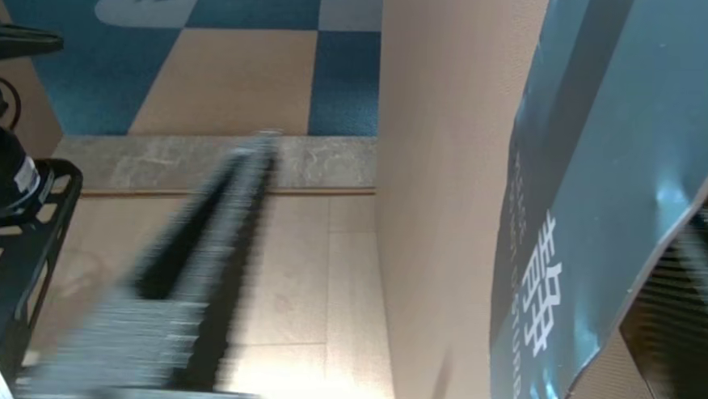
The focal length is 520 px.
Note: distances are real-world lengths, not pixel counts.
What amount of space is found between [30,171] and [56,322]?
666mm

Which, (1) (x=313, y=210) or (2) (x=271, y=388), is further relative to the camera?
(1) (x=313, y=210)

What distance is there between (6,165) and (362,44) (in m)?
1.616

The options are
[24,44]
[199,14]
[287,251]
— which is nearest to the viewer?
[24,44]

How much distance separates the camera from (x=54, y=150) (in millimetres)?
1619

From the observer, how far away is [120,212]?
142.5 cm

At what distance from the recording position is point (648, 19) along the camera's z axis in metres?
0.071

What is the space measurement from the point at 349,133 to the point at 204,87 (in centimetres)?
58.8

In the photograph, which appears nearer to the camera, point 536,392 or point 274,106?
point 536,392

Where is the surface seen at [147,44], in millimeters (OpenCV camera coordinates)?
(-812, -611, 2100)

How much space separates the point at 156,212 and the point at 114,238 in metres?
0.117

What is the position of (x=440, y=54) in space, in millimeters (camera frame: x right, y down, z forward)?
(79, -134, 473)

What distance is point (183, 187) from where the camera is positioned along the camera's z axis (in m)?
1.475

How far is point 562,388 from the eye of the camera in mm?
88

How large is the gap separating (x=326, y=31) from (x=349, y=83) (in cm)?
41.6

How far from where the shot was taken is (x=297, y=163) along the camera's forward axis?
154.7cm

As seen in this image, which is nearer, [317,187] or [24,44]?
[24,44]

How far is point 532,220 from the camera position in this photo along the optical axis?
120 millimetres

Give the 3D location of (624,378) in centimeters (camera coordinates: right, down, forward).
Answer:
(9.0, 6.0, 17.0)

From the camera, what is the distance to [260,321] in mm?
1177

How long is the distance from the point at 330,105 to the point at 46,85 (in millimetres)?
1011

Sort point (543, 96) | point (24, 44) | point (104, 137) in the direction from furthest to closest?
point (104, 137), point (24, 44), point (543, 96)

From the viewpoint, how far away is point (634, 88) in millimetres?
72
